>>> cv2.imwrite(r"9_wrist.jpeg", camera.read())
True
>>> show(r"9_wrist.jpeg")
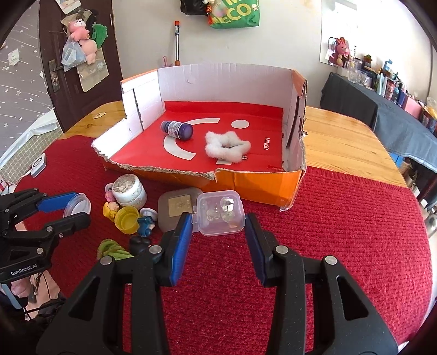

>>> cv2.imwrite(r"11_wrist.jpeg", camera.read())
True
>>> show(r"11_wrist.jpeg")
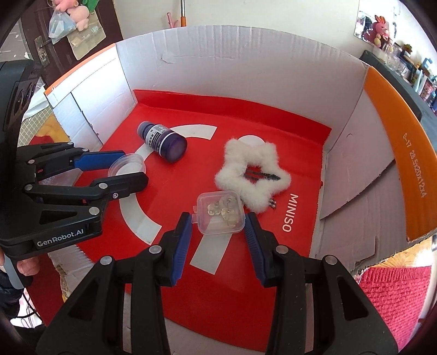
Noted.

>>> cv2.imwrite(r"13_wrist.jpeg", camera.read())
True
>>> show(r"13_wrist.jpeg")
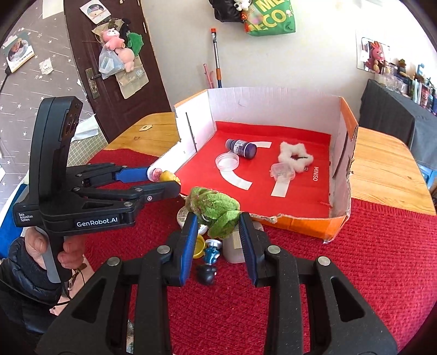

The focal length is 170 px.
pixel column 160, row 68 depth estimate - 142 cm
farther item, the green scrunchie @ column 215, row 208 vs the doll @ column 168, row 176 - The doll
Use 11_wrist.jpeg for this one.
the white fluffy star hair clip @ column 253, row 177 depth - 14 cm
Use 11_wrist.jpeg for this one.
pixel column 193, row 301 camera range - 9 cm
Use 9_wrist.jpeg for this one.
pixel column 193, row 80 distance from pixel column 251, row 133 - 16 cm
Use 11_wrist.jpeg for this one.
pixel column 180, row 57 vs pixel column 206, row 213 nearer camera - Pixel column 206, row 213
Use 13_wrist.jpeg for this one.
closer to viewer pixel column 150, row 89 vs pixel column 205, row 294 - Pixel column 205, row 294
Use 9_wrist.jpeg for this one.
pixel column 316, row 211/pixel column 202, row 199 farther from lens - Pixel column 316, row 211
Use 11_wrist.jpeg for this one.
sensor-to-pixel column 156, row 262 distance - 7 cm
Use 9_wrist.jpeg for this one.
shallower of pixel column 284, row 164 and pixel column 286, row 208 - Pixel column 286, row 208
